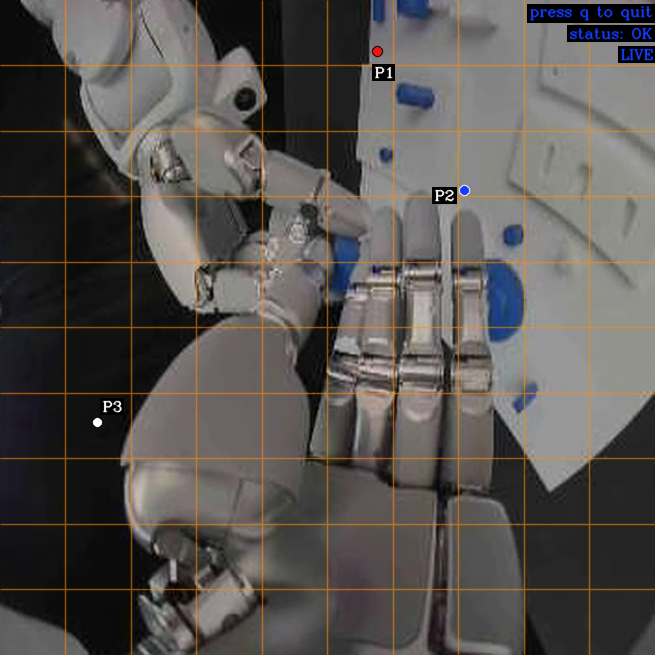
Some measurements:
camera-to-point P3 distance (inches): 22.2
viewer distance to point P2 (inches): 8.1
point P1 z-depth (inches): 9.1
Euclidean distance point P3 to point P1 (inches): 39.6
